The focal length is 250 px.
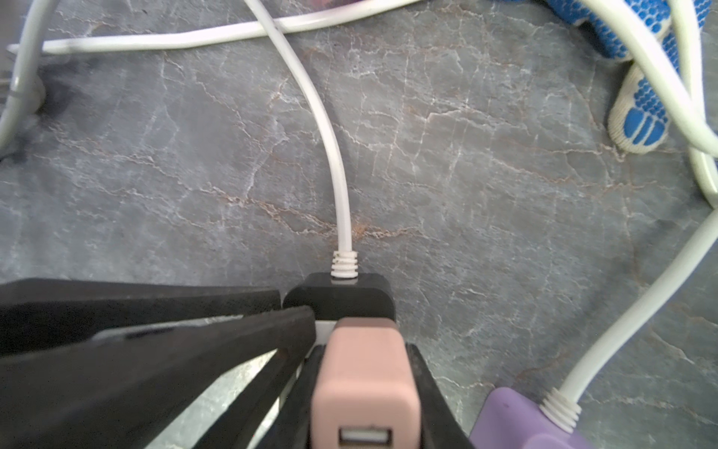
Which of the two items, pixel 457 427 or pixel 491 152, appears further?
pixel 491 152

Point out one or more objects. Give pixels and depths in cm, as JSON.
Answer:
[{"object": "lilac power strip", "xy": [516, 420], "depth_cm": 10.9}, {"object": "blue-dotted glove", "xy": [640, 116], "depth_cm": 12.9}, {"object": "pink USB plug", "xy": [365, 373], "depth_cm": 6.4}, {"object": "black power strip", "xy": [337, 298], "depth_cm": 10.7}, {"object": "bench", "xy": [505, 233], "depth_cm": 13.7}]

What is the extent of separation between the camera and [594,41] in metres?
0.142

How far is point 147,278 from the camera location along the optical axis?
0.467 feet

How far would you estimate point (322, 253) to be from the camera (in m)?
0.140

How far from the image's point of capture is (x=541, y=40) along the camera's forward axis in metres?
0.143

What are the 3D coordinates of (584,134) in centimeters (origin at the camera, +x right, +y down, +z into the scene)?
(12.2, -4.2, 13.9)

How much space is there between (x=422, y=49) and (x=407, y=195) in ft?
0.262

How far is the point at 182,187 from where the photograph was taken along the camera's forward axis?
0.146 m

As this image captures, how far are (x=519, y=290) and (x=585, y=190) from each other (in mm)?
62

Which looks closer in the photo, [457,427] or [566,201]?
[457,427]

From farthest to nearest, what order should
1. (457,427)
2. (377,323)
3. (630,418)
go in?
(630,418) → (377,323) → (457,427)

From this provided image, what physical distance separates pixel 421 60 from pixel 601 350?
0.544 feet

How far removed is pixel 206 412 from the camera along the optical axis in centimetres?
13.6

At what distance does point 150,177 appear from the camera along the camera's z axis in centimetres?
14.7

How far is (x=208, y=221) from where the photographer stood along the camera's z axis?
143mm

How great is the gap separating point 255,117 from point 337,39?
6.4cm

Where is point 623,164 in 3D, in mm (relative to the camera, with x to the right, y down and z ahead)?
(142, -26, 137)
